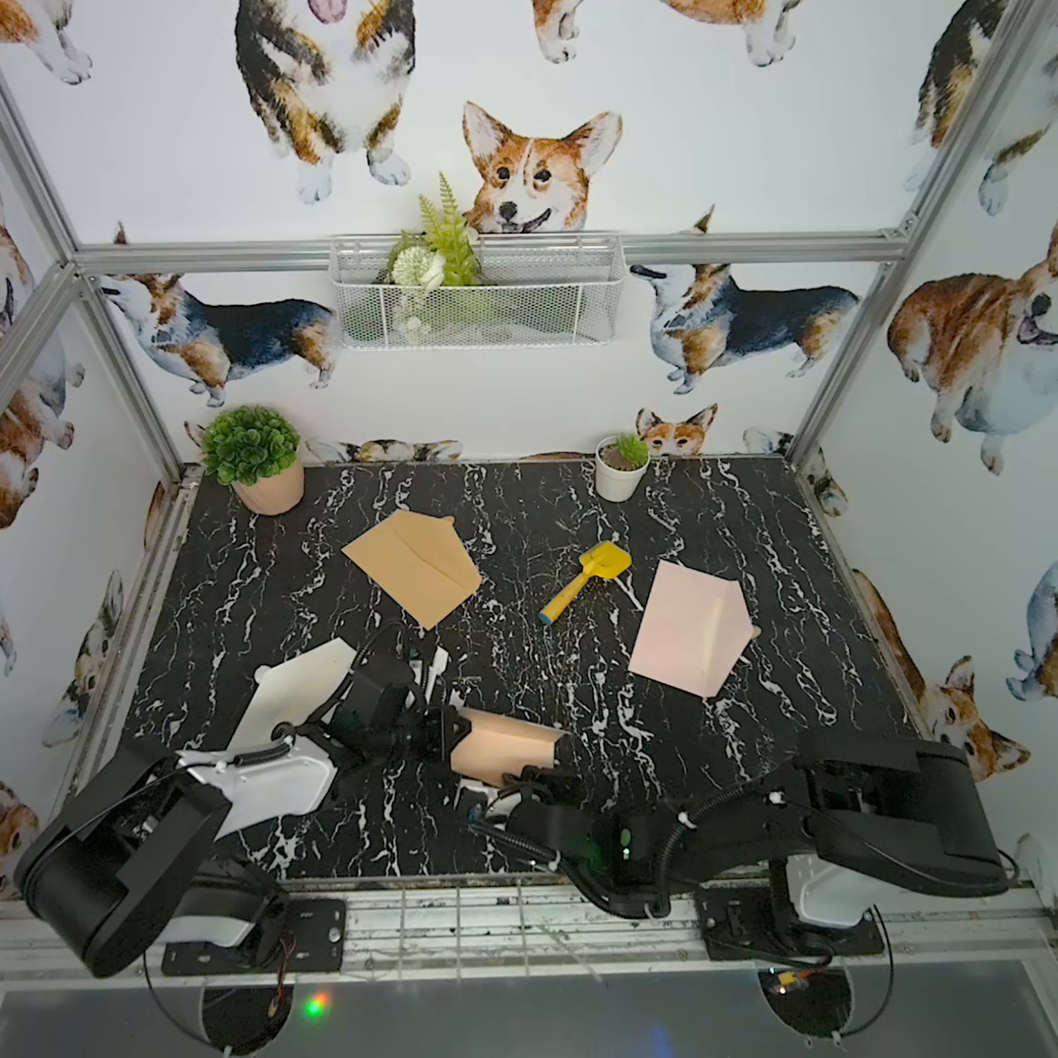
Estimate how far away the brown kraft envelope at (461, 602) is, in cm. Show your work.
Edges: (439, 627), (483, 577)
Actual span ≈ 10.7 cm
Span in pixels = √((483 - 439)² + (627 - 577)²) = 67 px
Focal length ≈ 660 px
Depth = focal length · actual span / span in pixels = 660 · 10.7 / 67 = 105.4 cm
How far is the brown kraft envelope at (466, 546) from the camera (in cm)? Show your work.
Edges: (449, 515), (483, 577)
Actual span ≈ 12.3 cm
Span in pixels = √((483 - 449)² + (577 - 515)²) = 71 px
Depth = focal length · actual span / span in pixels = 660 · 12.3 / 71 = 114.3 cm
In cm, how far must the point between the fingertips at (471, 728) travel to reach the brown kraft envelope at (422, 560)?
31.1
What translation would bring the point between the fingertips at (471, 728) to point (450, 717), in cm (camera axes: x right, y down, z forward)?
-2.7, -4.2, -9.0
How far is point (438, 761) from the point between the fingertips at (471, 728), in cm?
11.0
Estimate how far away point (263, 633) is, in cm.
101.6
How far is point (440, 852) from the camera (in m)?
0.81
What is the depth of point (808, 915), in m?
0.62
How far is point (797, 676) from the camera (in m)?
0.96
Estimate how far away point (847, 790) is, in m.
0.50
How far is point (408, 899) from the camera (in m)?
0.79
